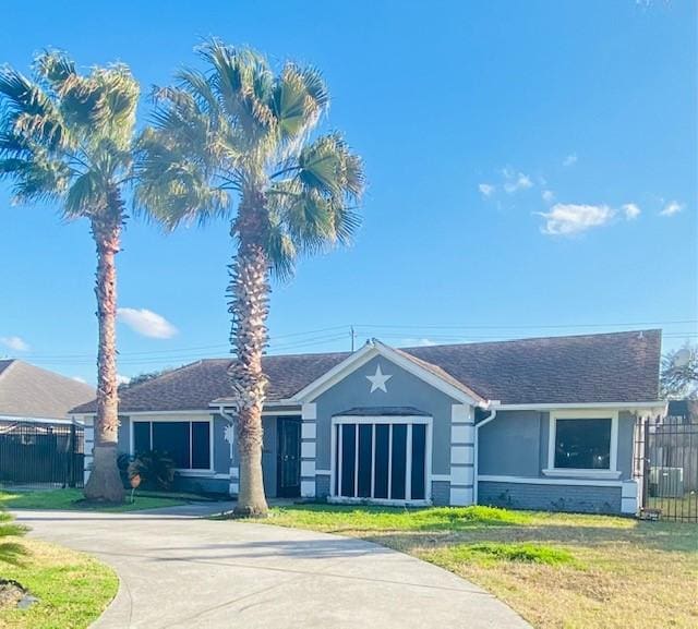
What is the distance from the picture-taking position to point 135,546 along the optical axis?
9.77m

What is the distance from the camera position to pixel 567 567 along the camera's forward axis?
824 centimetres

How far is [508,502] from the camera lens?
15406 millimetres

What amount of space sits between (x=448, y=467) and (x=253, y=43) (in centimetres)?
997

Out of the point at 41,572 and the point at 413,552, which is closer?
the point at 41,572

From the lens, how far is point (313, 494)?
16500 millimetres

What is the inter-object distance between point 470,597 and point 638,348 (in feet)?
38.1

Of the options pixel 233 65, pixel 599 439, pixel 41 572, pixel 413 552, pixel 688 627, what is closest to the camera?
pixel 688 627

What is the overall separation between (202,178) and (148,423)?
30.3 feet

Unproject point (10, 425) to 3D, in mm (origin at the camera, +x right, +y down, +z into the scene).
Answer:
(-12288, 4037, 24062)

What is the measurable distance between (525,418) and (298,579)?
9.27 m

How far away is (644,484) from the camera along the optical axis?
14.9m

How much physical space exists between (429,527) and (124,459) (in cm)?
1100

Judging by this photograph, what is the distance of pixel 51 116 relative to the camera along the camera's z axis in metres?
14.6

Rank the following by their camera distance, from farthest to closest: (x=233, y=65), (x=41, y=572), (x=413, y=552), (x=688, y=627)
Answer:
1. (x=233, y=65)
2. (x=413, y=552)
3. (x=41, y=572)
4. (x=688, y=627)

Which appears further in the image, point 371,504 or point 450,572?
point 371,504

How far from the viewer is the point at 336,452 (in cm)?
1634

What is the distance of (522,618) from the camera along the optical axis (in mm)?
6070

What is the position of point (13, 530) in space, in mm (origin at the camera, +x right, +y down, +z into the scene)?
(-3129, 2015, 6188)

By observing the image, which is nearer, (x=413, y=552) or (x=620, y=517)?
(x=413, y=552)

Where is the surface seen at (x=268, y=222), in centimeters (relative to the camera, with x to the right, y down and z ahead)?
(-169, -193, 1398)

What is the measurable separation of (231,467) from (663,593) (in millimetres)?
12938

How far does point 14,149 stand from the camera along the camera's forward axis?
49.3 ft
